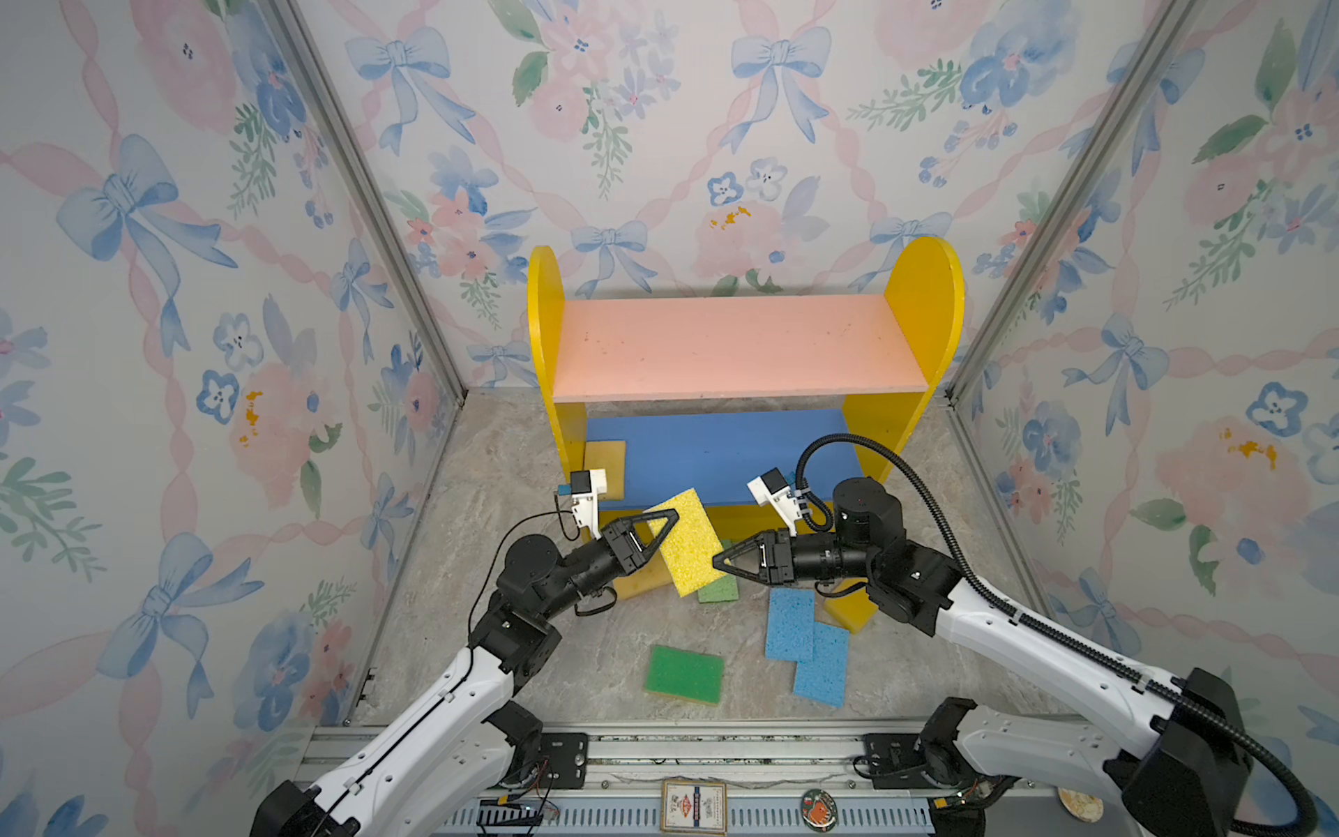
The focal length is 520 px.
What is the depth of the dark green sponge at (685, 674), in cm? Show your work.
Endpoints: (648, 666), (722, 682)
Real size ~ 11.9 cm
Size in the image = sqrt((722 - 648)**2 + (682 - 666)**2) = 76 px
Distance = focal length * real size / size in the image = 520 * 11.9 / 76 = 81.4 cm
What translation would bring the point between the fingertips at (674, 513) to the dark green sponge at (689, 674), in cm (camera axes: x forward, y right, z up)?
13.0, 2.3, -27.1
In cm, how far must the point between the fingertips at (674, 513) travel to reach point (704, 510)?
4.1
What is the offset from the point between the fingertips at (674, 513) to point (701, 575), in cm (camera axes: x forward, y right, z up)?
-3.0, 3.6, -7.5
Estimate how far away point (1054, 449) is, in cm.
95.6
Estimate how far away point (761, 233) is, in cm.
97.0
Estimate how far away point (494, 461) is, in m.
1.107
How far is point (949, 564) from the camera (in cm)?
56.1
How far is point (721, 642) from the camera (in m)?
0.870
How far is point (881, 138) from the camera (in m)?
0.848
